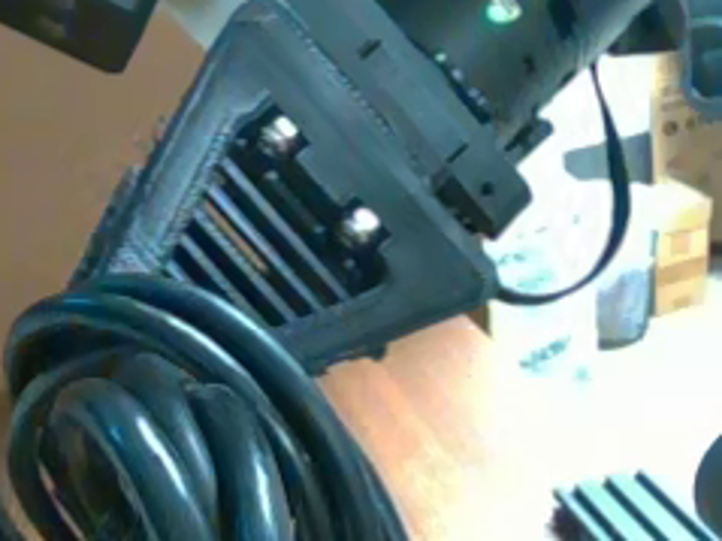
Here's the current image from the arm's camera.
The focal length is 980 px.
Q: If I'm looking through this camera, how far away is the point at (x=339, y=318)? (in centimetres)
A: About 17.4 cm.
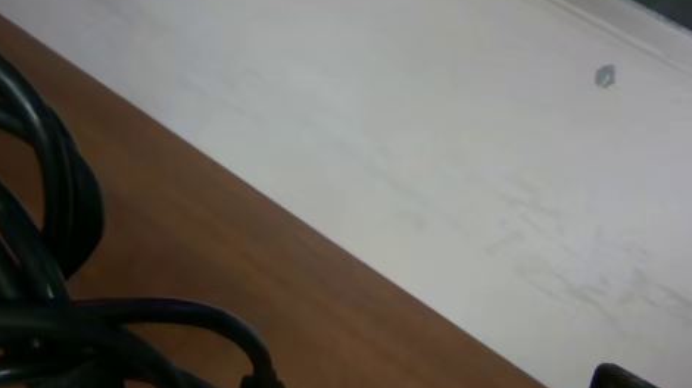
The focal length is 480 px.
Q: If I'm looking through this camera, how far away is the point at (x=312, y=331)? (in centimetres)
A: About 50.7 cm.
